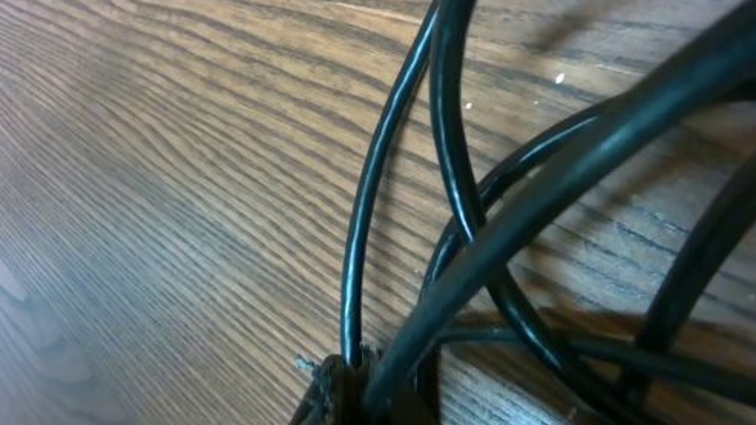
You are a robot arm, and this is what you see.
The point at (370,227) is 0.0 centimetres above the table.
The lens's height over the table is 10.1 centimetres.
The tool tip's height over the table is 2.4 centimetres.
